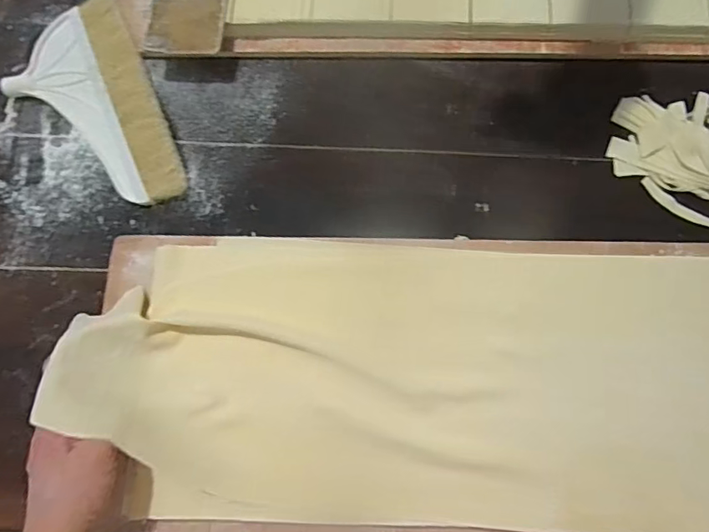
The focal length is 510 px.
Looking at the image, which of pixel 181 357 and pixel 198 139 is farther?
pixel 198 139

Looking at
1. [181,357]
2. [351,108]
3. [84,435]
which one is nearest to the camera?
[84,435]

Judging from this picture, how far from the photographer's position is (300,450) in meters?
0.562

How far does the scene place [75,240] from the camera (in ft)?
2.072

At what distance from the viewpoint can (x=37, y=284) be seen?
0.633 m

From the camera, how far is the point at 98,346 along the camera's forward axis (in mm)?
528

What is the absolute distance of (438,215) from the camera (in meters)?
0.602

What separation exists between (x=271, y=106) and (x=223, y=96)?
0.063 meters

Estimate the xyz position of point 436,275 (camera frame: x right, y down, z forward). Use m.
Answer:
(0.096, 0.008, 0.576)

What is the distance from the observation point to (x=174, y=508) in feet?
1.756

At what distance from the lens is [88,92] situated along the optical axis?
0.640 meters

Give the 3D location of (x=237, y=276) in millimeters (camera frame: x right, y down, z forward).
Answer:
(-124, 9, 583)

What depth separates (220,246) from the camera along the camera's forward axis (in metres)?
0.590

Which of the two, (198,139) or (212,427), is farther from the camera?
(198,139)

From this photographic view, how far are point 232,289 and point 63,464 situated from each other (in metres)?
0.205

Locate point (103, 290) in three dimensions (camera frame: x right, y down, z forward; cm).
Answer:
(-26.9, 2.2, 60.3)

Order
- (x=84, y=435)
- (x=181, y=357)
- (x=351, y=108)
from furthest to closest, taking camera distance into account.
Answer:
(x=351, y=108)
(x=181, y=357)
(x=84, y=435)

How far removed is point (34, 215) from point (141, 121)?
6.46 inches

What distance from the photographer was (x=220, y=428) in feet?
1.781

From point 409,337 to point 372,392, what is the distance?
7.1cm

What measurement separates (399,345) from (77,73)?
507 mm

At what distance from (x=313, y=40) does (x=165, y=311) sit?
0.355 meters

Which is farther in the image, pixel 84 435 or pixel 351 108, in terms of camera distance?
pixel 351 108
